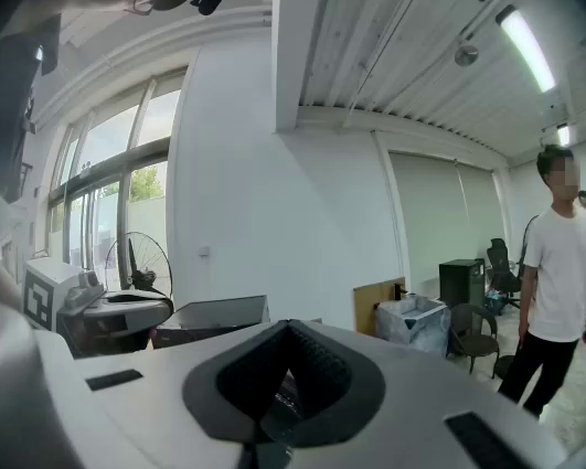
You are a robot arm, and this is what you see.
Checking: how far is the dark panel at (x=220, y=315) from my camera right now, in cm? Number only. 82.7
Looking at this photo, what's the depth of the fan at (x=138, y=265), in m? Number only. 1.195
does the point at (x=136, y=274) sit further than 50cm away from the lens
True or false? True
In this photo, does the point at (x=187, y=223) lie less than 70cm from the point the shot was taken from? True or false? False
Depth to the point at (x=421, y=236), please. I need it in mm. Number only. 1889
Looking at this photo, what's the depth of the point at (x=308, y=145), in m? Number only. 1.709
